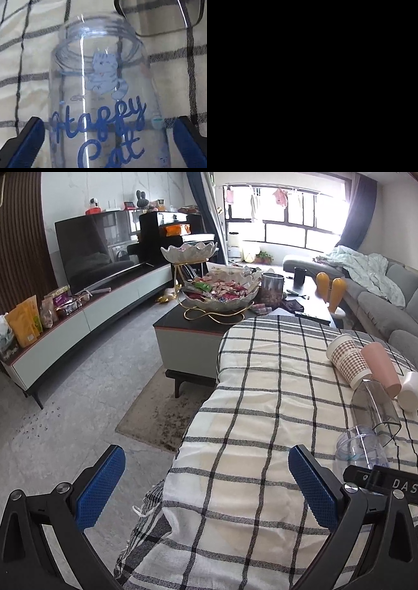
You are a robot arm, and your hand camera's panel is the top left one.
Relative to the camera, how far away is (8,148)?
0.266ft

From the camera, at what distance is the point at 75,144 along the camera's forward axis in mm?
85

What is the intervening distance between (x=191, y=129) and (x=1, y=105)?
0.208 m

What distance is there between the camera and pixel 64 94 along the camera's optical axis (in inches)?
3.77

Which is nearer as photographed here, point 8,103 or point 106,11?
point 106,11

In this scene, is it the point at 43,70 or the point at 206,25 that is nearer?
the point at 206,25

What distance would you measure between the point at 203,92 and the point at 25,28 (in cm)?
20.7

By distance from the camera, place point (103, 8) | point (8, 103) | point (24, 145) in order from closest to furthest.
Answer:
point (24, 145)
point (103, 8)
point (8, 103)

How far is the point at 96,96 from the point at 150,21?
9.4 cm

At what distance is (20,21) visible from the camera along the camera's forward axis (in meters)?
0.221

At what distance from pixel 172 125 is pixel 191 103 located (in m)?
0.021

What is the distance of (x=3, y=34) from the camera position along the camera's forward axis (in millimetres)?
231

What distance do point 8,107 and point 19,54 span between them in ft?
0.215

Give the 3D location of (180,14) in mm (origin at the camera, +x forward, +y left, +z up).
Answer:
(140, -64, 57)

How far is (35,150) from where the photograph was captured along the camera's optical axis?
0.100m

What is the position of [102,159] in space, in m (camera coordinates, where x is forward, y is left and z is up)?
(0.081, 0.001, -0.034)

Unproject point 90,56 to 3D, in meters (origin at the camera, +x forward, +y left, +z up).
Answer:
(0.098, 0.007, 0.014)

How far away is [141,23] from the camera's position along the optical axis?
0.153 meters

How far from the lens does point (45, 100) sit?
181 mm

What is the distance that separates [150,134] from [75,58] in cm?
5.5

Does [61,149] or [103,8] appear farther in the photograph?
[103,8]

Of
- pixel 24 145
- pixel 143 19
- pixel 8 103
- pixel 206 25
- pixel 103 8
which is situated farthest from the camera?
pixel 8 103

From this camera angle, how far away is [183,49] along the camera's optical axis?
0.136 metres
